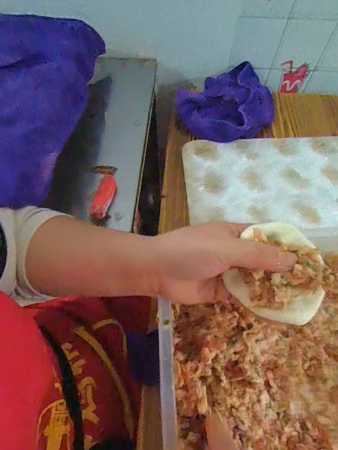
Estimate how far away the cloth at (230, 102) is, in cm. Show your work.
Edges: (183, 127), (269, 91)
Actual size ≈ 19.4 cm
Size in the image = √((269 - 183)² + (127 - 91)²) = 93 px
Focal length ≈ 250 px
Distance = focal length · actual size / size in the image = 250 · 19.4 / 93 = 52.2 cm
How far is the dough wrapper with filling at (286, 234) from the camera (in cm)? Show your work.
Edges: (275, 222), (275, 321)
Actual size ≈ 8.0 cm
Size in the image = 321 - 222 = 99 px
Distance = focal length · actual size / size in the image = 250 · 8.0 / 99 = 20.2 cm
